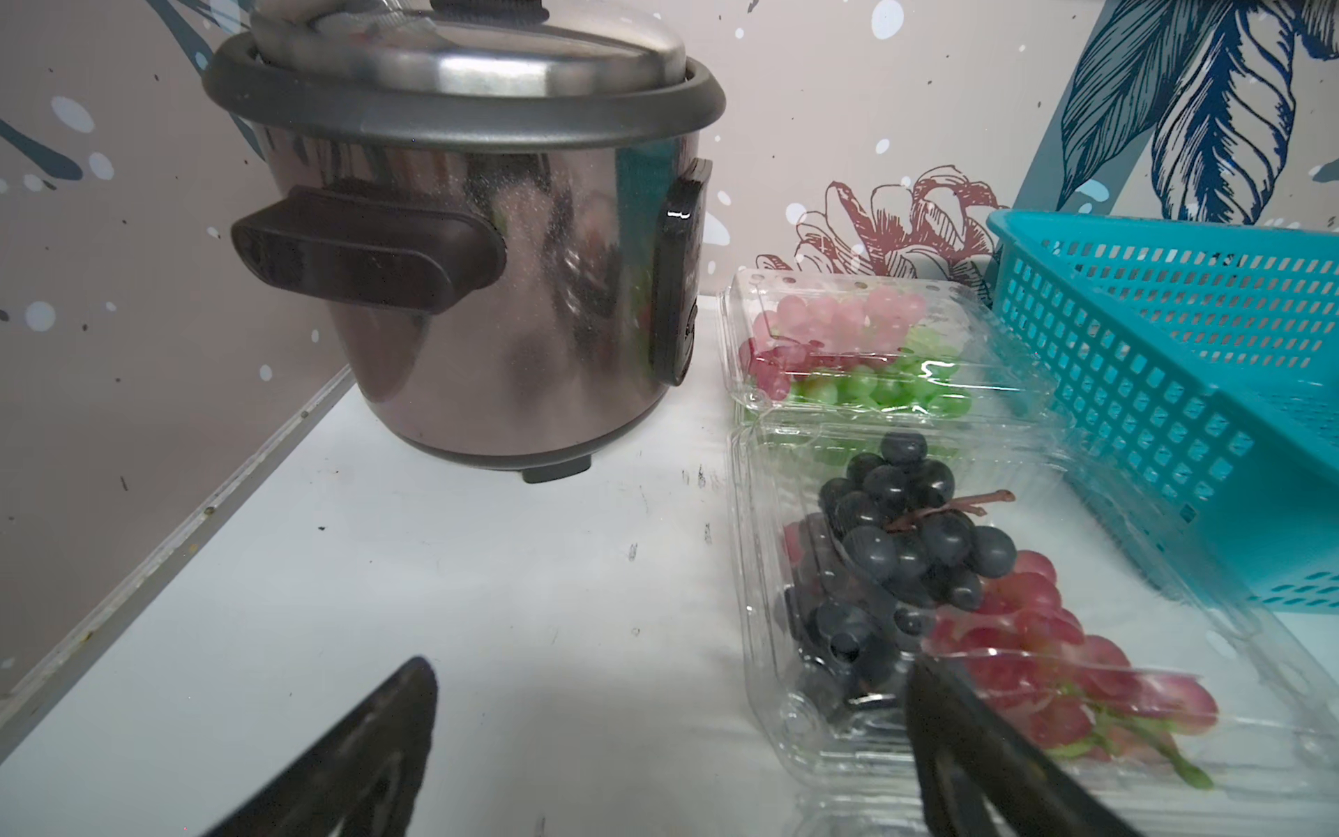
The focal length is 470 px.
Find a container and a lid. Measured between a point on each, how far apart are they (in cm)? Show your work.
Container: pixel (1201, 640), depth: about 21.9 cm
Lid: pixel (467, 47), depth: about 14.4 cm
Offset in the image plane: about 37.3 cm
Depth offset = 21.9 - 14.4 = 7.5 cm
Distance = sqrt(offset in the image plane^2 + depth offset^2) = sqrt(37.3^2 + 7.5^2) = 38.0 cm
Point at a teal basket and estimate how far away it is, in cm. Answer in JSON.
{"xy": [1215, 425], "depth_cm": 19.7}
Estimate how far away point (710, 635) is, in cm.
20.5
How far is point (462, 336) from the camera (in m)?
0.184
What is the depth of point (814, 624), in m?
0.146
